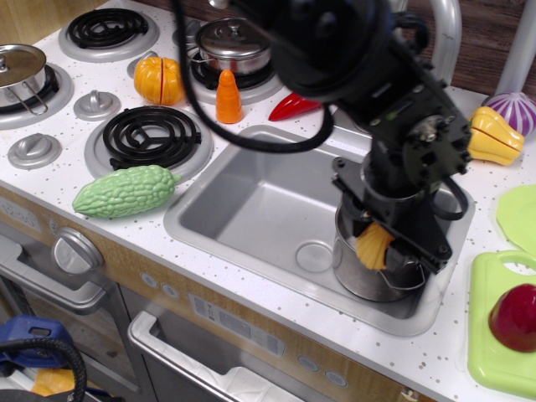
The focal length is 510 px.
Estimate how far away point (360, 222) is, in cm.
38.7
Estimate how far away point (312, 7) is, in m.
0.159
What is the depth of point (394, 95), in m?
0.215
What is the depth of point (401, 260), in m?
0.347
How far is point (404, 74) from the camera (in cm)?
21.4
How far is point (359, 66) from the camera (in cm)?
17.6
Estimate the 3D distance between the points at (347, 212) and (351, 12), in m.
0.215
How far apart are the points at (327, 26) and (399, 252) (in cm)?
20.9
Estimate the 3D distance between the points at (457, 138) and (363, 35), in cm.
12.1
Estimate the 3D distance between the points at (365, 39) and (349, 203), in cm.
19.9
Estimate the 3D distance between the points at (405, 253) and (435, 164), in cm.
9.3
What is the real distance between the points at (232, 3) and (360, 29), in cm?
4.4
